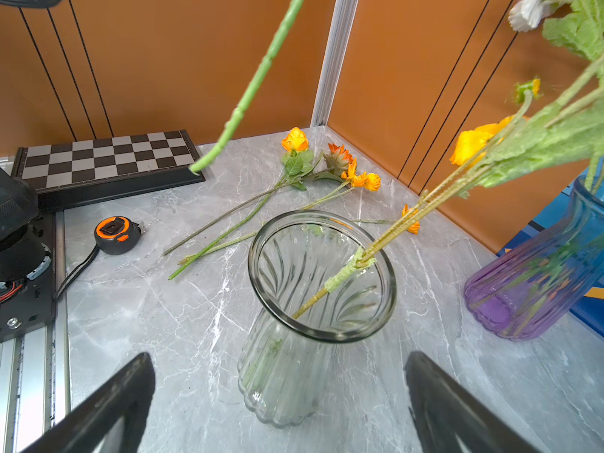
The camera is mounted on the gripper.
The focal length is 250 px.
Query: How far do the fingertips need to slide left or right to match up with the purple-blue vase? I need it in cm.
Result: right by 34.8 centimetres
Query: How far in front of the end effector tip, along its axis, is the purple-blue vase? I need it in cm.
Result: 20.9 centimetres
